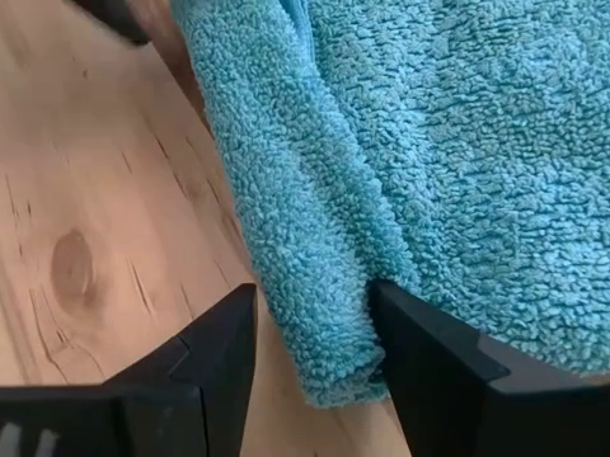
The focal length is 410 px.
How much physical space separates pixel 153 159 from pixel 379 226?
2.86 inches

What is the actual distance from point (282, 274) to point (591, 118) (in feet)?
0.313

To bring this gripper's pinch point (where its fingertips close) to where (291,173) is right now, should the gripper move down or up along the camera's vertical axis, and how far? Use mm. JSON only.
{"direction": "up", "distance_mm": 34}

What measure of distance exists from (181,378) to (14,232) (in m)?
0.105

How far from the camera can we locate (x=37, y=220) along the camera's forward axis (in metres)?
0.128

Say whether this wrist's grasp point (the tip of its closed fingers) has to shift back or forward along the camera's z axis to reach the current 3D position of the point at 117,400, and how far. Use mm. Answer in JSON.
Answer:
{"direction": "back", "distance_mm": 75}

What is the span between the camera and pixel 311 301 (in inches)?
3.93

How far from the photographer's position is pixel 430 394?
0.077 m

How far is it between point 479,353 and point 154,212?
94mm

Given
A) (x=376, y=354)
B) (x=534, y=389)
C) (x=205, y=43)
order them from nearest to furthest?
(x=534, y=389)
(x=376, y=354)
(x=205, y=43)

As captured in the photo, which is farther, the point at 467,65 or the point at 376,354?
the point at 467,65

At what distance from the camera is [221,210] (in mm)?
118

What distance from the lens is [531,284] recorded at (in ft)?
0.349

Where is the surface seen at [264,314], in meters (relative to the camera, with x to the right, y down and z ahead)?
(-0.011, 0.023, 0.110)

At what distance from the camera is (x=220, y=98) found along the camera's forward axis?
0.117 meters

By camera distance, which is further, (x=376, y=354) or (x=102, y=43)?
(x=102, y=43)

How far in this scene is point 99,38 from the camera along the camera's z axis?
145 millimetres

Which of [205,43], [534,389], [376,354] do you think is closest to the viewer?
[534,389]

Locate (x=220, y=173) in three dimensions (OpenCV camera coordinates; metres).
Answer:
(-0.025, -0.016, 0.122)

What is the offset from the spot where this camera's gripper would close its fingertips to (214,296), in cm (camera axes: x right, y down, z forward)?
(-2.8, 0.0, 0.2)

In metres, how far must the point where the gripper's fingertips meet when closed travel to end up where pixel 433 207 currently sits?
0.040

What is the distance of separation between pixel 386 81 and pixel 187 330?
0.092 m

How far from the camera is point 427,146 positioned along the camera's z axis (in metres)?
0.120

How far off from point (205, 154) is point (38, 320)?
0.233 ft

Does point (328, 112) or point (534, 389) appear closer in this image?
point (534, 389)

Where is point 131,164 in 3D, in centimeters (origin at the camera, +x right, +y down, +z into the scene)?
(-5.5, -2.0, 12.8)

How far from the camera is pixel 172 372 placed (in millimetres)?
61
